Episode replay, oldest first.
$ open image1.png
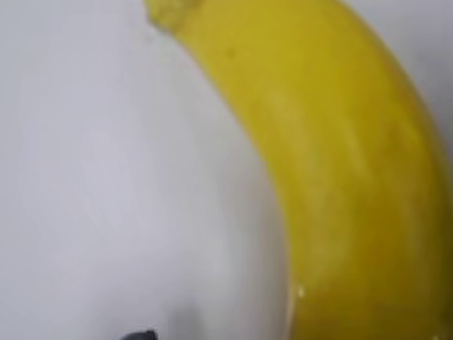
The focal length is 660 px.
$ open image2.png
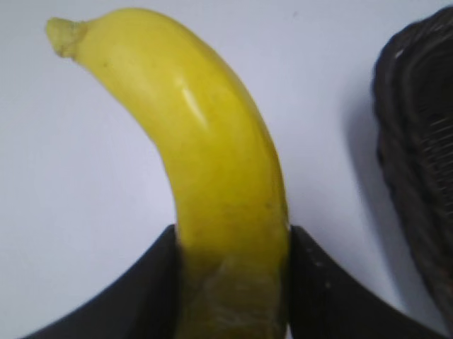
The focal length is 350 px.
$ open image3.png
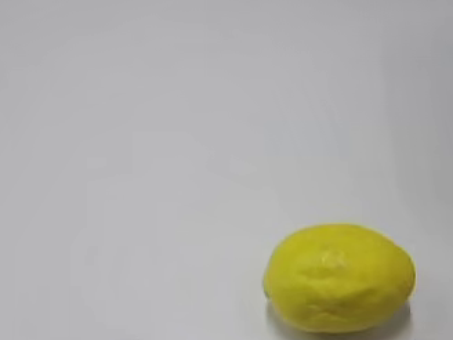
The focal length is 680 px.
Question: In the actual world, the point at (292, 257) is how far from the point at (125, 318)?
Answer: About 110 mm

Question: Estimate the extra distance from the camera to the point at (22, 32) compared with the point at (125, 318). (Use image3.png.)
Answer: About 196 mm

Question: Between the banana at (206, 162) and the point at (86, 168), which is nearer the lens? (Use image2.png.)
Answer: The banana at (206, 162)

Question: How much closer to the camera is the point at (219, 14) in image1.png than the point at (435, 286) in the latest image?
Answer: 285 mm

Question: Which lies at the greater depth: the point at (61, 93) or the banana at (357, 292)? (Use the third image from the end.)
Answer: The point at (61, 93)

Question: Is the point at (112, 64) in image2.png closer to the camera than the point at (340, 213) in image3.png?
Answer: Yes

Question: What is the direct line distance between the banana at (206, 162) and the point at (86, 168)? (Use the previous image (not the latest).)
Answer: About 229 mm

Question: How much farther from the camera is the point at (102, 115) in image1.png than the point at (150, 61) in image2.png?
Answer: 58 mm

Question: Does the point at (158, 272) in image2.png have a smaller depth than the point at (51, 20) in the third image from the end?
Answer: Yes

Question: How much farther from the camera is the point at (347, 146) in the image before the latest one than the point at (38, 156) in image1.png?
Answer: 129 mm

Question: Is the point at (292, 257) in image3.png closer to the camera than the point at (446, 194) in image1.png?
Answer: No

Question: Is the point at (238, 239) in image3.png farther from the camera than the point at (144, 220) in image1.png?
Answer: Yes

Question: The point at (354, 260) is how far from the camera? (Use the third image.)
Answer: About 349 mm

